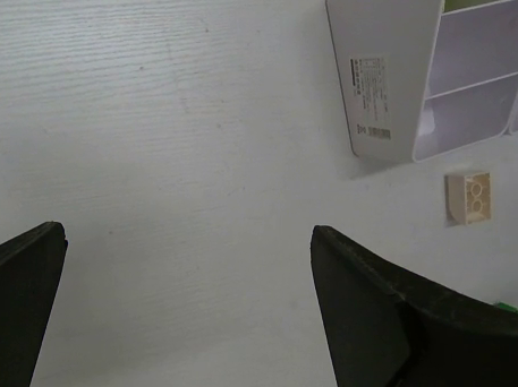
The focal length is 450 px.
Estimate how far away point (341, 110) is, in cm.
38.1
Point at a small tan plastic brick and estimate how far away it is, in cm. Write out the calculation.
Location: (467, 189)
Opposite edges: (468, 173), (470, 223)
Span in the image = sqrt((470 - 468)^2 + (223 - 173)^2) = 50 px
Actual span: about 4.8 cm
Distance = focal length * actual span / span in the image = 450 * 4.8 / 50 = 43.2 cm
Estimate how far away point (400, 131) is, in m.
0.320
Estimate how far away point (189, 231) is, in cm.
35.3
